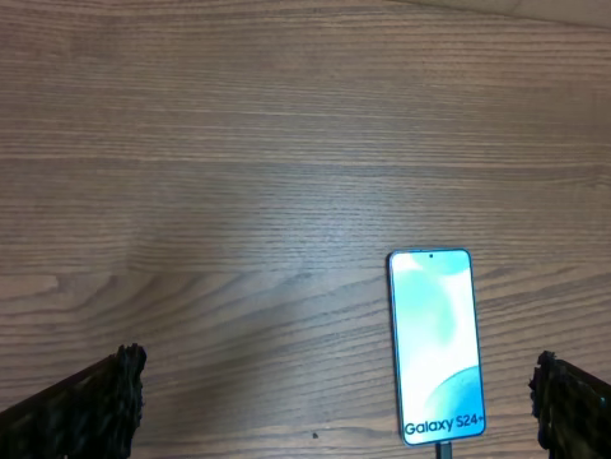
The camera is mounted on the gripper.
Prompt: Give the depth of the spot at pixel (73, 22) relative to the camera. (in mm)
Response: 347

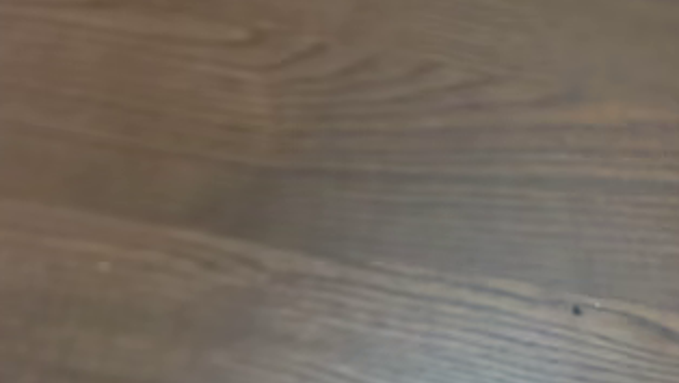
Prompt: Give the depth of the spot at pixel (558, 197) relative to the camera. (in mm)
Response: 356

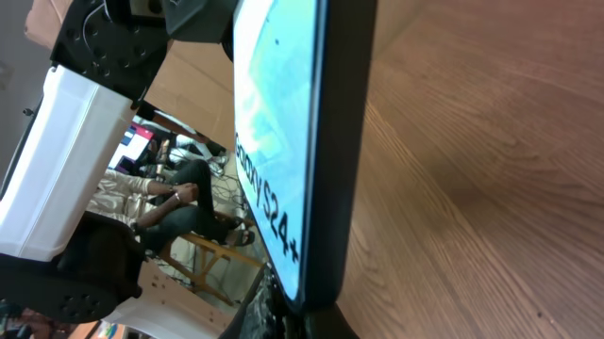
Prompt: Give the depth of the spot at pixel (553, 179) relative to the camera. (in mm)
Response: 376

